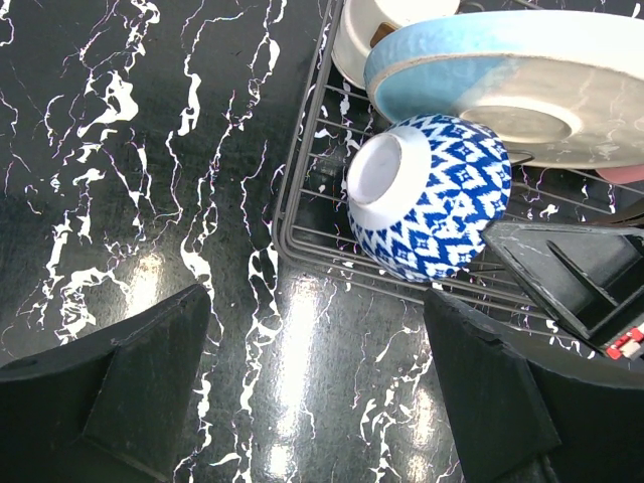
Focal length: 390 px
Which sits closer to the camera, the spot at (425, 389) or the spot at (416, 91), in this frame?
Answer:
The spot at (416, 91)
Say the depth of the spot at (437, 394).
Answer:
356 millimetres
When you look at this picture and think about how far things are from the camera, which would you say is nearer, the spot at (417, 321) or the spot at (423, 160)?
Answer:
The spot at (423, 160)
